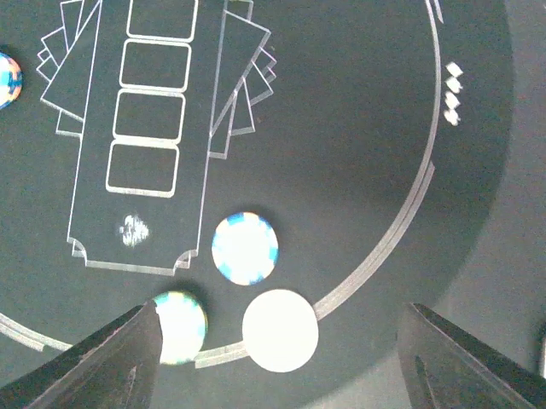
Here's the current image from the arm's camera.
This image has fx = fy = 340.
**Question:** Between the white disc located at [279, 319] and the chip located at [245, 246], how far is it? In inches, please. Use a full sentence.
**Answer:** A string stretched from the chip located at [245, 246] to the white disc located at [279, 319] would measure 2 inches.

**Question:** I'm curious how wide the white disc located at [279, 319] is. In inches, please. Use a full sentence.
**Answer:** The physical width of the white disc located at [279, 319] comes out to 2 inches.

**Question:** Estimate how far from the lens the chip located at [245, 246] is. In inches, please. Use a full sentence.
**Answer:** The chip located at [245, 246] lies at roughly 8 inches from the camera.

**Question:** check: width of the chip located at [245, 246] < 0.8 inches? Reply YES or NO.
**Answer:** NO

